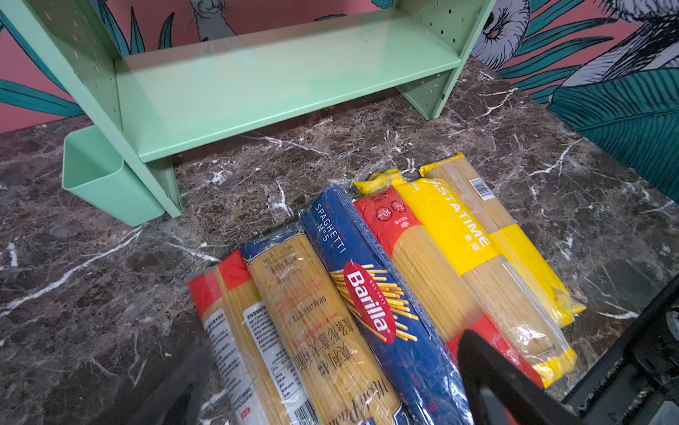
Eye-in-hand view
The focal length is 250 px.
Q: In the actual world, the point at (345, 271) is how far from the point at (142, 126)? Round it. Answer in a sentence.
A: It's about 28 cm.
Q: Could you estimate how far the point at (142, 126) is from the camera? Round it. Answer in a sentence.
A: That's 28 cm.
Q: Looking at this photo, what's the depth of the point at (549, 367)? Round it. Tell me briefly.
A: About 27 cm from the camera.
Q: Please estimate how far the point at (549, 367) lies from the point at (565, 30). Round it. Tell me briefly.
A: Looks like 67 cm.
Q: What depth would a depth sensor at the camera report for the point at (128, 194)? Round it. Tell me briefly.
A: Looks like 30 cm.
Q: Which lies at a shorter distance from the camera: the point at (565, 30) or the point at (445, 411)? Answer in a sentence.
A: The point at (445, 411) is the nearer one.
Q: Give me the direct distance from the point at (445, 411) to the point at (438, 272). Round it. Tell me briefly.
A: ~12 cm
